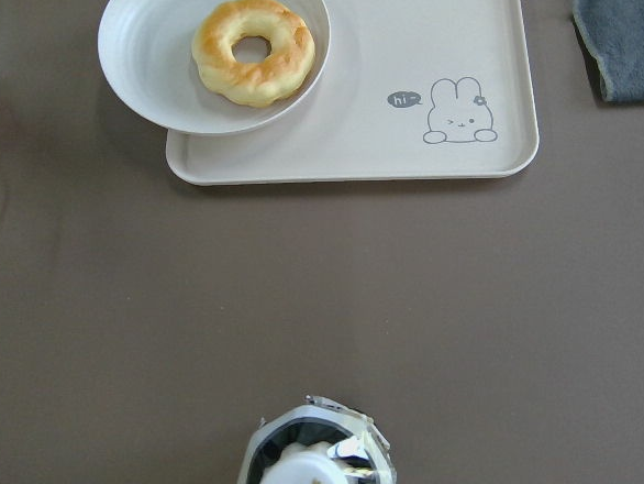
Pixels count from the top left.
How far into the scene is the round plate at (142, 74), counting from the camera? Give it in cm. Format: JSON
Answer:
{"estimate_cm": 44.4}
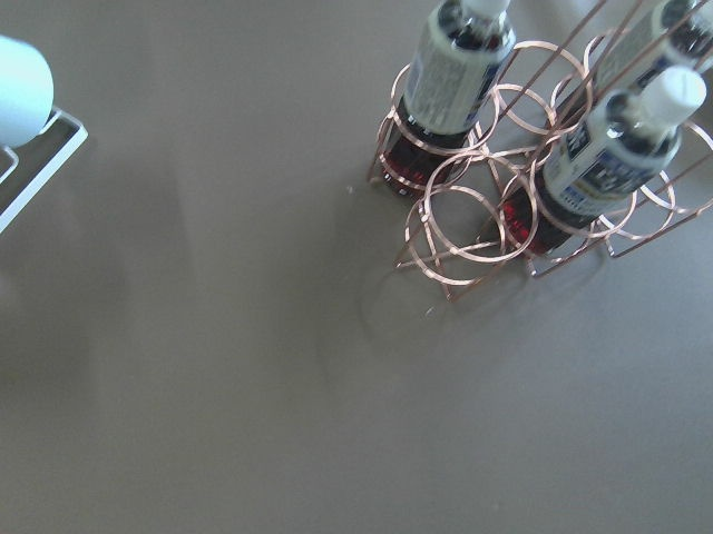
How far into the scene is the rack at (414, 223), counting from the camera? Give it in cm. Format: JSON
Answer:
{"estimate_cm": 49.8}
